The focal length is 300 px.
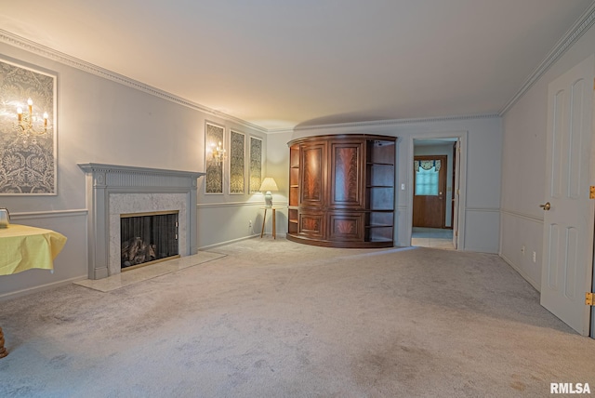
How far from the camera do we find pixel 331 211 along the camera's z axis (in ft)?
19.4

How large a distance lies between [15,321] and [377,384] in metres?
2.80

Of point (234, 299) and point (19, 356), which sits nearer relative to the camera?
point (19, 356)

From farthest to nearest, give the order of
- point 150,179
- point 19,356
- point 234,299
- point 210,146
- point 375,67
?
point 210,146 → point 150,179 → point 375,67 → point 234,299 → point 19,356

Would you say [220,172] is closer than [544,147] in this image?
No

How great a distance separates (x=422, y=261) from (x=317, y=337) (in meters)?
3.06

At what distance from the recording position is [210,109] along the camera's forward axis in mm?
5309

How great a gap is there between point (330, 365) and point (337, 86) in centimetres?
348

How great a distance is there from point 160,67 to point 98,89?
83 cm

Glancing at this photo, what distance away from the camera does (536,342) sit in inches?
84.7

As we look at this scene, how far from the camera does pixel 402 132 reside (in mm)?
6051

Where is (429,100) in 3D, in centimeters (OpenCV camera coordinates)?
(208, -155, 475)

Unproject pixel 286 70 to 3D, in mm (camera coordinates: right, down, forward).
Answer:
(-128, -1539, 3586)

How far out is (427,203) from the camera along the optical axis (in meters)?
9.24

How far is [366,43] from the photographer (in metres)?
2.90

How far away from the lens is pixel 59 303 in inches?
109

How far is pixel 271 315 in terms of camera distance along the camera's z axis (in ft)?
8.37

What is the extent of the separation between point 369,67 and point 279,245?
365 centimetres

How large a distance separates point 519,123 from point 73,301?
584 centimetres

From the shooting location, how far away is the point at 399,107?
16.9 feet

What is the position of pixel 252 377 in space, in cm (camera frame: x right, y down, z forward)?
(-26, 101, 171)

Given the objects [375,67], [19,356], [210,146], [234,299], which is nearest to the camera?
[19,356]

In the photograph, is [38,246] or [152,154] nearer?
[38,246]
